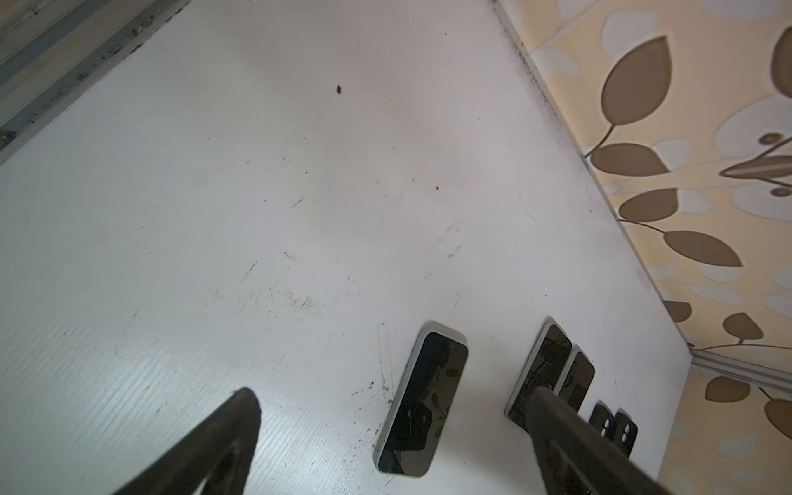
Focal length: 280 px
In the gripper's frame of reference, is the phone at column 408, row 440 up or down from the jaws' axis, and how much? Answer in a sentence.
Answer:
In the gripper frame, the vertical correction needed to align with the phone at column 408, row 440 is 22.8 centimeters down.
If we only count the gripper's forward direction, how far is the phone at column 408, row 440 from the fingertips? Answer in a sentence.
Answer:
The approach-axis offset between the TCP and the phone at column 408, row 440 is 12.2 centimeters.
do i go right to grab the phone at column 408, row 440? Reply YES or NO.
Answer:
YES.
